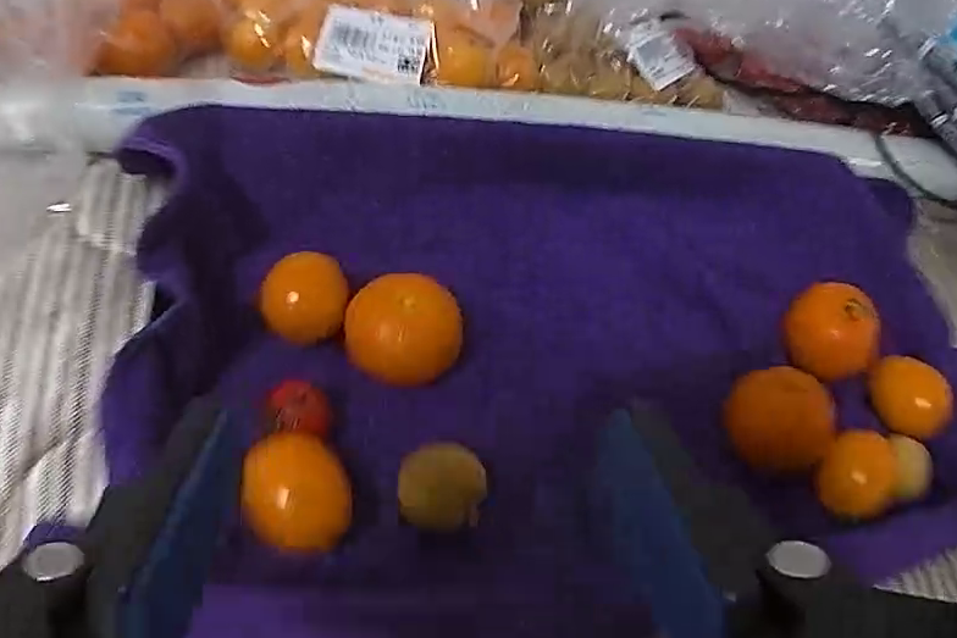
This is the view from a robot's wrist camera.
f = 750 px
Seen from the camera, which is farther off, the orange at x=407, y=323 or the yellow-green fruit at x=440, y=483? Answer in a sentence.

For the orange at x=407, y=323 versus the yellow-green fruit at x=440, y=483, the deeper object is the orange.

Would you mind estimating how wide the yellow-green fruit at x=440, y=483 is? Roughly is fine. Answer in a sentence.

The yellow-green fruit at x=440, y=483 is approximately 1 in in width.

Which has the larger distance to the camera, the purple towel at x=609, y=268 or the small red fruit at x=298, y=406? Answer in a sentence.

Between the purple towel at x=609, y=268 and the small red fruit at x=298, y=406, the more distant from the lens is the purple towel.

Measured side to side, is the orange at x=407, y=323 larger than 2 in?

no

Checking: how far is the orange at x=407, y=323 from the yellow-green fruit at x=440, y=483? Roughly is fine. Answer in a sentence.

Measured in 3D, the distance from the orange at x=407, y=323 to the yellow-green fruit at x=440, y=483 is 2 in.

